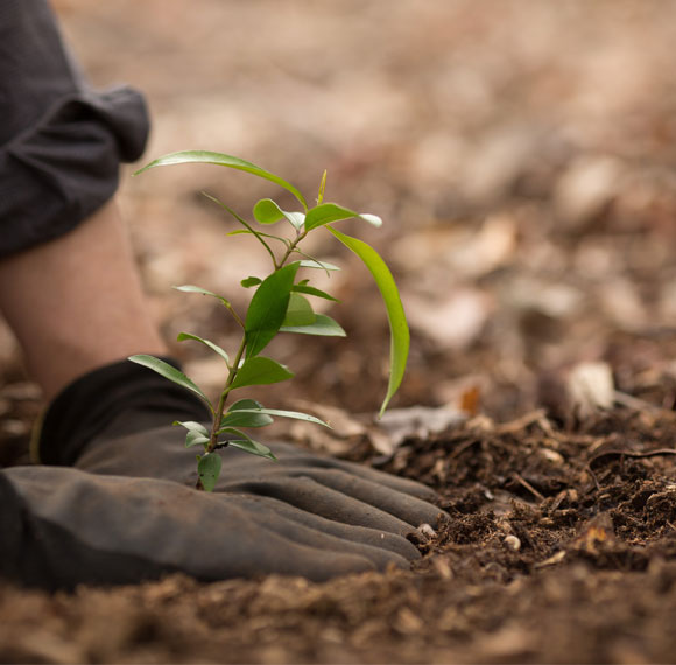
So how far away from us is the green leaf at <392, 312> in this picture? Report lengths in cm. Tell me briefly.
About 52.3 centimetres.
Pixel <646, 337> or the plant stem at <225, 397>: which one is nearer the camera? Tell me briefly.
the plant stem at <225, 397>
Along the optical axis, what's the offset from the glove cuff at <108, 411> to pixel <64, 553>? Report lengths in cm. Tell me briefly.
Close to -17.7 centimetres.
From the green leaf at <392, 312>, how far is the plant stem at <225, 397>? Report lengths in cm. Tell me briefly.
Somewhere around 8.9 centimetres.
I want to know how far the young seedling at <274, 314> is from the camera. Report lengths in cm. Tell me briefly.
About 52.9 centimetres.
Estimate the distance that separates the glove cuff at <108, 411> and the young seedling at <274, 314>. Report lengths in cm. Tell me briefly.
Roughly 18.2 centimetres.
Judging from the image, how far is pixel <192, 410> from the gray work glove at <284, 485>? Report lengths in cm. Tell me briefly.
Around 12.6 centimetres.
